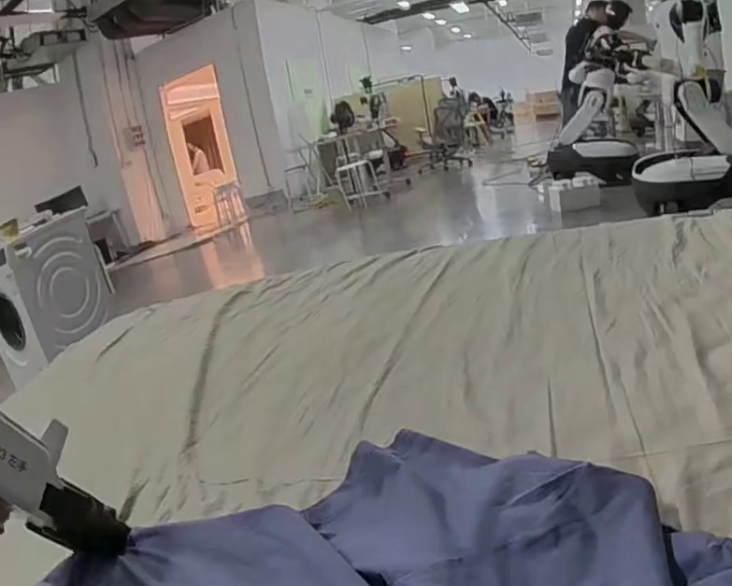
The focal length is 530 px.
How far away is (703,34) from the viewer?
2.19 metres

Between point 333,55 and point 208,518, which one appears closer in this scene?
point 208,518

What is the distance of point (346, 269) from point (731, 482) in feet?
3.13

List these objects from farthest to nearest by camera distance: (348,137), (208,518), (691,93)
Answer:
(348,137) → (691,93) → (208,518)

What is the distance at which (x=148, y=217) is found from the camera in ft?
26.49

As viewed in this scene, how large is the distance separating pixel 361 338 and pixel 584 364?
345 millimetres

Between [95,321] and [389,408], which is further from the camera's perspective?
[95,321]

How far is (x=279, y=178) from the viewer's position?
7590 mm

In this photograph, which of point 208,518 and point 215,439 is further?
point 215,439

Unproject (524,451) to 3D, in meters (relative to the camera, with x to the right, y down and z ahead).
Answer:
(0.132, 0.135, 0.424)

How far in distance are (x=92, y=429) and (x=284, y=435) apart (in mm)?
411

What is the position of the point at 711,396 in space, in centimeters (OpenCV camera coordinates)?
(31.3, 9.0, 40.4)

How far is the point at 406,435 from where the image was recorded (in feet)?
1.59

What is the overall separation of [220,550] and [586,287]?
597 mm

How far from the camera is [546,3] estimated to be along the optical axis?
6717 mm

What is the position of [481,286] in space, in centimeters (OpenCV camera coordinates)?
(18.6, -1.2, 85.0)

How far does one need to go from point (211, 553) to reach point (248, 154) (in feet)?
25.37

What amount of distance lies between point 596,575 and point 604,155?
3949mm

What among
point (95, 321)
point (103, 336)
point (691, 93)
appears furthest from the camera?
point (95, 321)

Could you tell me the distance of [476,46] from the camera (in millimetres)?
7170

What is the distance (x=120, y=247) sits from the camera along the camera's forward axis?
801.9 centimetres

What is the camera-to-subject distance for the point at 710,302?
1.896 ft

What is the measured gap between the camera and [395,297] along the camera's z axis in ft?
3.00
